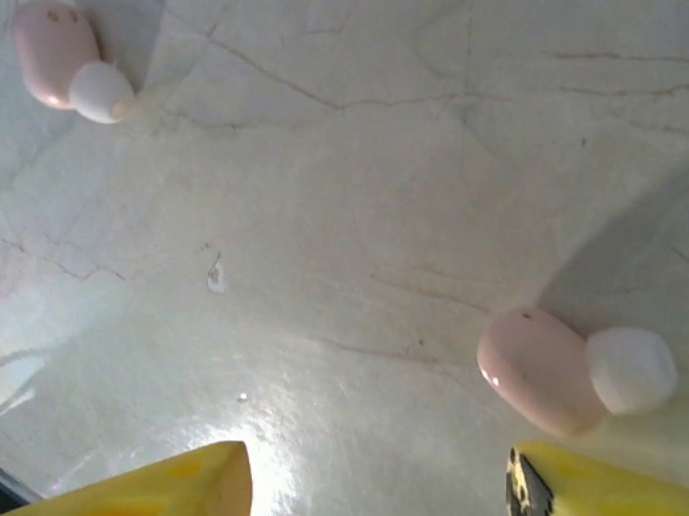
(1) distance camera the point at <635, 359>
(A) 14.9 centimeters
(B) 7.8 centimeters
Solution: B
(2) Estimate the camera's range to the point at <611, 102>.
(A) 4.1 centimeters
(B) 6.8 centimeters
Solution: B
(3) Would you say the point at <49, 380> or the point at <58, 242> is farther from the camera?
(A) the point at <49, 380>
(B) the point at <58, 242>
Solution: A
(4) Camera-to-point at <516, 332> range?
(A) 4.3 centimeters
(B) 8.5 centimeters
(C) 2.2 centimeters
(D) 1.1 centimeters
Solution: B
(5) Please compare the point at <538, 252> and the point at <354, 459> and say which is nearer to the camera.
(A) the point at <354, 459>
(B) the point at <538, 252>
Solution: B
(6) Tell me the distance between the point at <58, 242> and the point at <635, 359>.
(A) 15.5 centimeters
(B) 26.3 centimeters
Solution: A
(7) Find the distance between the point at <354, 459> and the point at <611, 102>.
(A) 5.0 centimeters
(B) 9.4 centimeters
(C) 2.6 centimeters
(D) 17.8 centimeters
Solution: B
